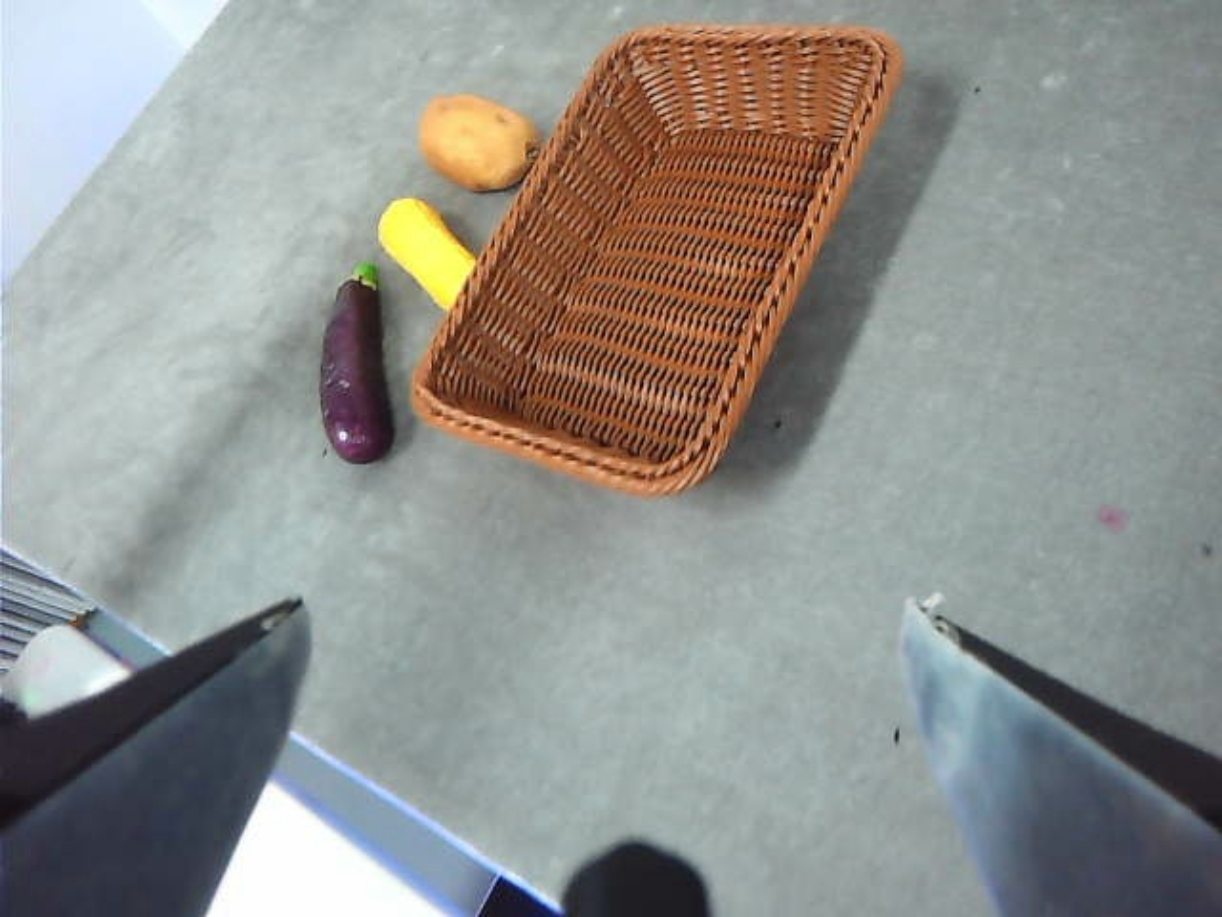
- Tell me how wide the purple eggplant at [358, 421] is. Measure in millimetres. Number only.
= 39
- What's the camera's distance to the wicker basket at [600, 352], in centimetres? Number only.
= 51.5
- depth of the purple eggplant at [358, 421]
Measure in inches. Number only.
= 20.6
